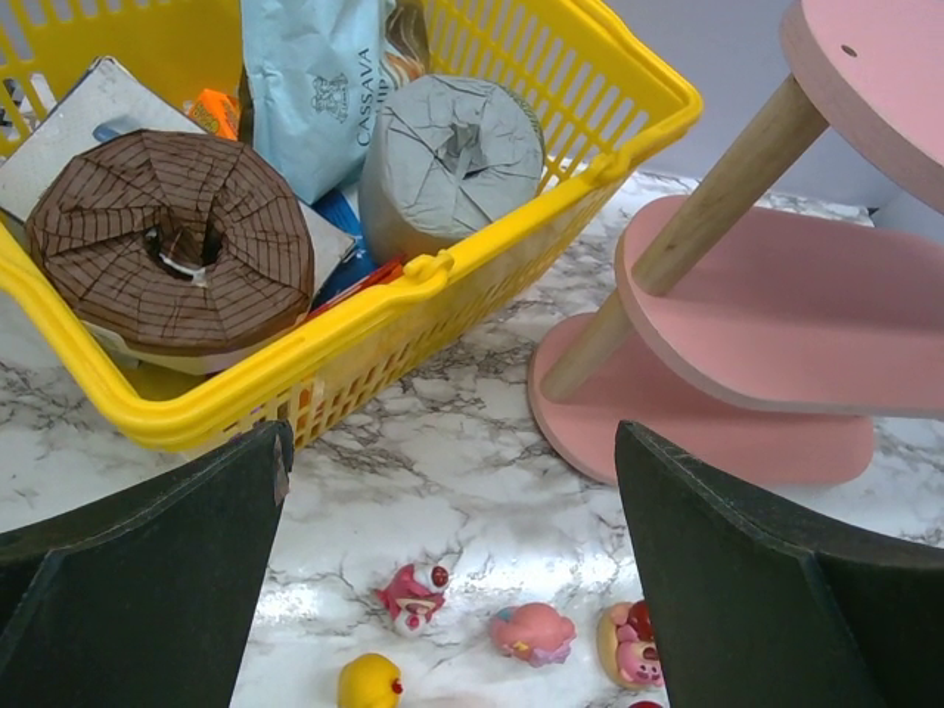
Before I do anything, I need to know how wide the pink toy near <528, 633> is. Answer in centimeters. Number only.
4.0

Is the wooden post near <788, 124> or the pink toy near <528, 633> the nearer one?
wooden post

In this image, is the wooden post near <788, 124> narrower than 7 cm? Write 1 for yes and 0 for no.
1

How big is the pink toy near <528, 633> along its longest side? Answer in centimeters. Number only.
5.6

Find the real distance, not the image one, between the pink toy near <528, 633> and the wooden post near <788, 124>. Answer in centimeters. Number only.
34.1

